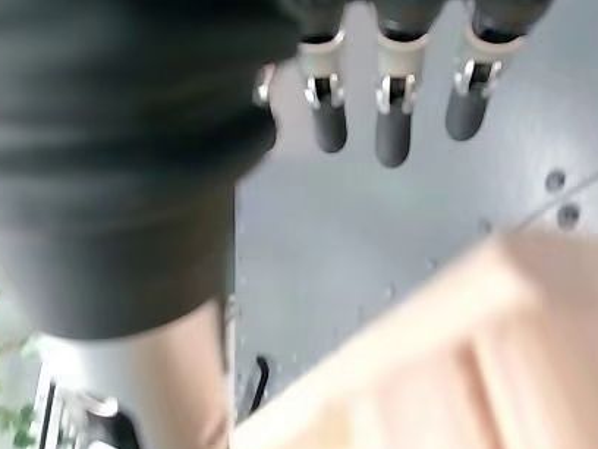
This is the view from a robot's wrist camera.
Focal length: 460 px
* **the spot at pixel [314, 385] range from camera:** 13 cm.
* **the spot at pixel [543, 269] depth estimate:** 7 cm.
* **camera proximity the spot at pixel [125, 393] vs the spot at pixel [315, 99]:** The spot at pixel [125, 393].
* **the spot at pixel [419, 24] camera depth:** 12 cm.
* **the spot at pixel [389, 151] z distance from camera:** 18 cm.
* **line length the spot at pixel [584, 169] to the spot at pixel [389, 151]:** 8 cm.
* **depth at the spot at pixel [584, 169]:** 18 cm.
